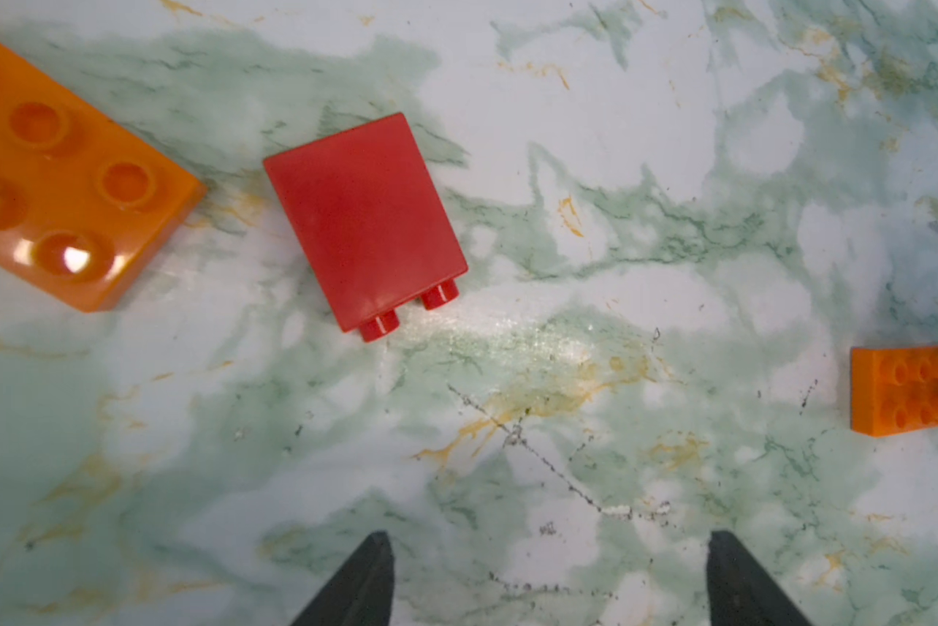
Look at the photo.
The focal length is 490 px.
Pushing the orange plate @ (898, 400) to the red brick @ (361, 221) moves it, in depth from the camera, closer
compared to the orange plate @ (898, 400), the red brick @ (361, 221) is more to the left in this shot.
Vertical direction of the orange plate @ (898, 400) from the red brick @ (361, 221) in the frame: down
